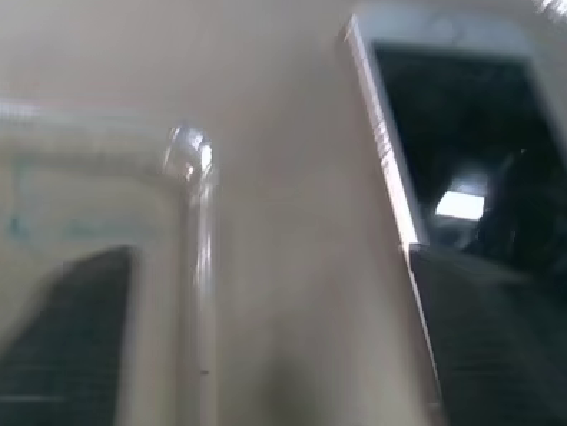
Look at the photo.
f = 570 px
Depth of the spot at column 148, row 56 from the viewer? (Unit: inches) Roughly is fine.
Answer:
6 in
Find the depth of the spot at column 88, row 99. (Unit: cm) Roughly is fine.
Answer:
13 cm
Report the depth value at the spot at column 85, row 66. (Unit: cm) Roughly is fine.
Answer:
14 cm
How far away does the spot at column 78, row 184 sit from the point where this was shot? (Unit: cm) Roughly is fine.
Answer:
12 cm
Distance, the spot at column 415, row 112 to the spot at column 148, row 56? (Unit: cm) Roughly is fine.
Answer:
7 cm
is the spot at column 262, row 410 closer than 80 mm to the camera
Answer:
no
